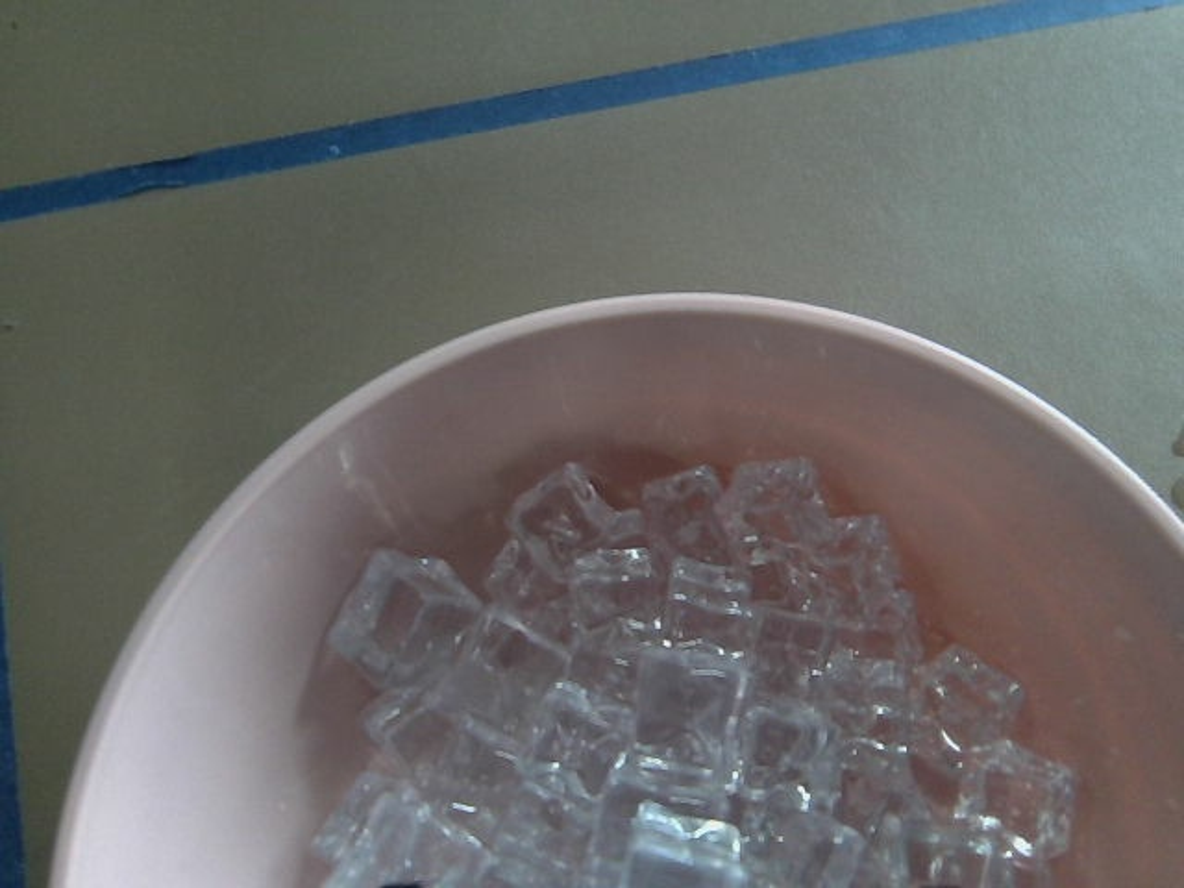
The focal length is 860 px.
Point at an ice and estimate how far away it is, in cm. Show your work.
Pixel: (404, 618)
Edges: (369, 678), (439, 560)
Size in the image = sqrt((439 - 369)^2 + (678 - 560)^2) = 137 px
True size ≈ 3.1 cm
Depth = focal length * true size / size in the image = 860 * 3.1 / 137 = 19.5 cm
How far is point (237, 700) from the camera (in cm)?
16.7
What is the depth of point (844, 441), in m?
0.177
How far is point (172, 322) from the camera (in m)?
0.251
